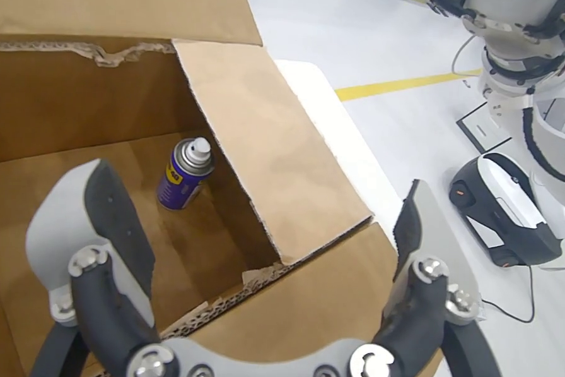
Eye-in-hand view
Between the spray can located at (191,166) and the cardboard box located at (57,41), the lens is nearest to the cardboard box.
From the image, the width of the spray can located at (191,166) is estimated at 3.9 centimetres.
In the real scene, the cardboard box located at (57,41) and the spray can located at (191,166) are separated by 14.9 centimetres, point to point.
